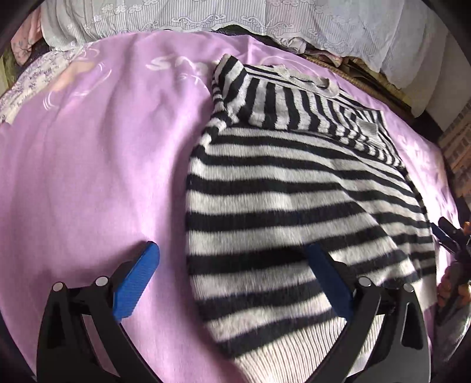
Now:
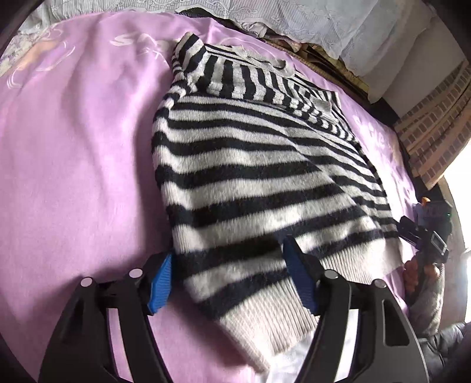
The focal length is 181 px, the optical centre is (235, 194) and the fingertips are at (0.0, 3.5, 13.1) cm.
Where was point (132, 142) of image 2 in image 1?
[168, 184]
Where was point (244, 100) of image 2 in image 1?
[288, 130]
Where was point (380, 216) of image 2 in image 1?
[421, 251]
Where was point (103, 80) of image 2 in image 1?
[139, 112]
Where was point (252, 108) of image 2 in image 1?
[296, 140]
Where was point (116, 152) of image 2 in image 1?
[150, 196]
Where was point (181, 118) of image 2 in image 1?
[222, 153]
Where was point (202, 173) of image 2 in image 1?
[241, 218]
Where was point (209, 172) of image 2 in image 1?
[248, 217]
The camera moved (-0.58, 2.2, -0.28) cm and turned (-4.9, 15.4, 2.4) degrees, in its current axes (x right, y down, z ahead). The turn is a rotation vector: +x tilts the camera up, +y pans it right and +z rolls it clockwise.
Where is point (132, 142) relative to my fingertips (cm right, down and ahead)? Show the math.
In image 1: (168, 184)
Lens distortion: too large to triangulate
Depth: about 12.2 cm
Right of the camera: about -8.1 cm
Down from the camera: about -4.1 cm
From the fingertips = (right, down, depth) - fingertips = (-8.1, -4.1, 12.2) - (0.0, 3.5, 13.1) = (-8.1, -7.6, -0.9) cm
Between the fingers? no
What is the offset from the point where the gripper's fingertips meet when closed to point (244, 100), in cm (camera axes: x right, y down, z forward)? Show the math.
In image 1: (288, 130)
Lens distortion: too large to triangulate
Depth: about 19.2 cm
Right of the camera: about 1.0 cm
Down from the camera: about -11.0 cm
From the fingertips = (right, down, depth) - fingertips = (1.0, -11.0, 19.2) - (0.0, 3.5, 13.1) = (1.0, -14.5, 6.1) cm
Between the fingers? no
